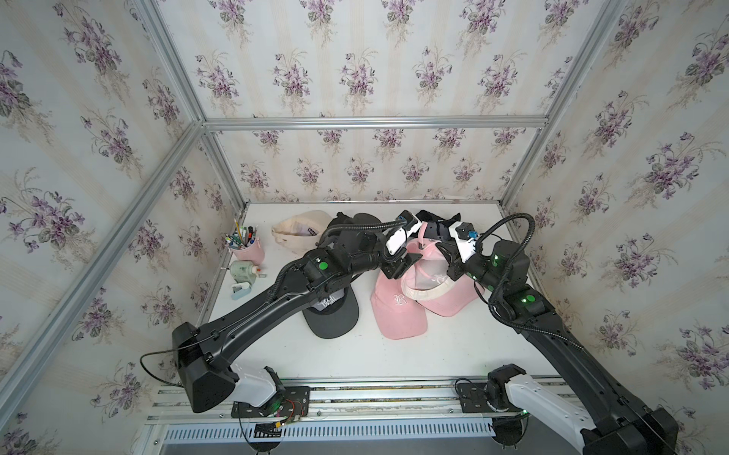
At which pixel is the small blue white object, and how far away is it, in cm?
(238, 290), 94.5 cm
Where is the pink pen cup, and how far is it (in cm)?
(243, 242), 99.0 cm
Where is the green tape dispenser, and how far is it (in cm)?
(243, 272), 92.5 cm
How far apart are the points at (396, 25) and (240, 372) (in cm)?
94.6
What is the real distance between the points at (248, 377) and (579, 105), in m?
1.171
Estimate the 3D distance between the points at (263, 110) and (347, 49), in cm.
35.3
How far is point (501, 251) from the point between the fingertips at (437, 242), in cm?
20.0
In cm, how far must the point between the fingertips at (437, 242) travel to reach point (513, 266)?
22.8
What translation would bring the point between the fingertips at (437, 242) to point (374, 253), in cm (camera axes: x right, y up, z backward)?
-17.5, -1.5, 18.3
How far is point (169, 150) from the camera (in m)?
0.823
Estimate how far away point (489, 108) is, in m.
0.973
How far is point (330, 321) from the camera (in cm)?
88.2
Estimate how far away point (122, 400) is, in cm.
66.1
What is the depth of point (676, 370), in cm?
60.8
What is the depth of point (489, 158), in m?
1.130
